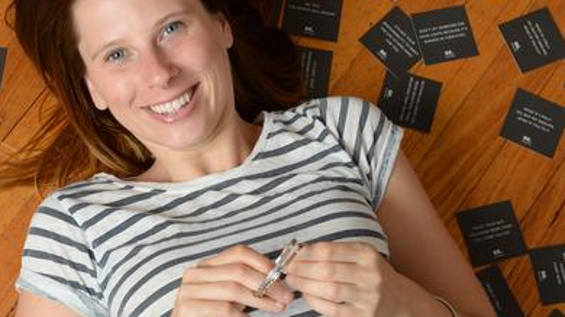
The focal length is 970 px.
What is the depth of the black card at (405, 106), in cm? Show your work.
Opposite edges: (380, 93), (437, 108)
Physical size: about 12.7 cm
Apparent size = sqrt((437 - 380)^2 + (108 - 93)^2) = 59 px
Distance = focal length * physical size / apparent size = 970 * 12.7 / 59 = 208.8 cm
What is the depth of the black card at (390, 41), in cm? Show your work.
Opposite edges: (377, 21), (417, 62)
Physical size: about 12.6 cm
Apparent size = sqrt((417 - 377)^2 + (62 - 21)^2) = 57 px
Distance = focal length * physical size / apparent size = 970 * 12.6 / 57 = 214.4 cm
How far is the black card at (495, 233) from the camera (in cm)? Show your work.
Opposite edges: (463, 240), (519, 223)
Physical size: about 12.2 cm
Apparent size = sqrt((519 - 463)^2 + (240 - 223)^2) = 59 px
Distance = focal length * physical size / apparent size = 970 * 12.2 / 59 = 200.6 cm
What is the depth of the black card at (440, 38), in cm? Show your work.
Opposite edges: (418, 41), (471, 28)
Physical size: about 12.1 cm
Apparent size = sqrt((471 - 418)^2 + (41 - 28)^2) = 55 px
Distance = focal length * physical size / apparent size = 970 * 12.1 / 55 = 213.4 cm
